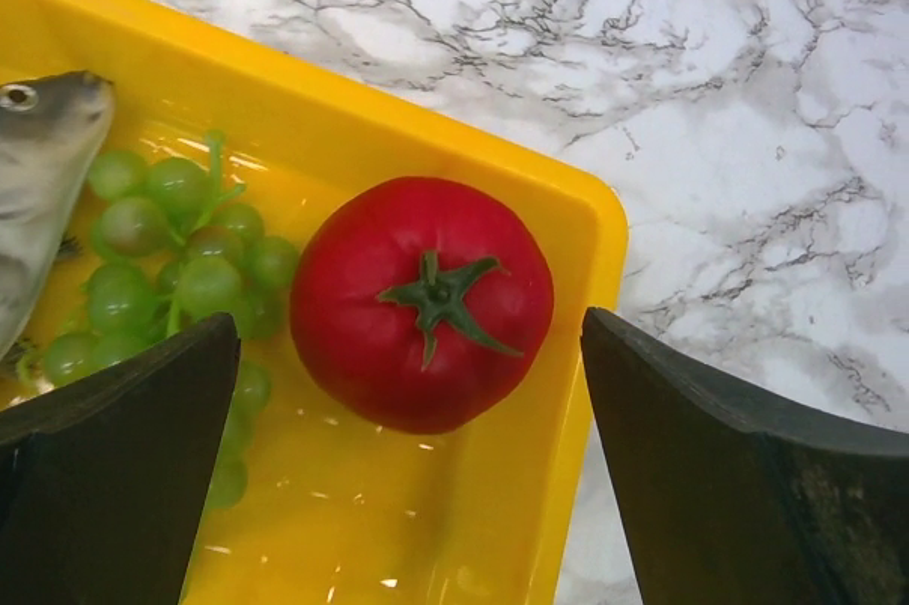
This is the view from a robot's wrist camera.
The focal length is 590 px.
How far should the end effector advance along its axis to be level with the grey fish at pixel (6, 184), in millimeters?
Roughly 42 millimeters
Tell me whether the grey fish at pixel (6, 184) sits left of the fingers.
Yes
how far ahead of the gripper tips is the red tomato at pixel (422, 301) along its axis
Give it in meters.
Roughly 0.012 meters
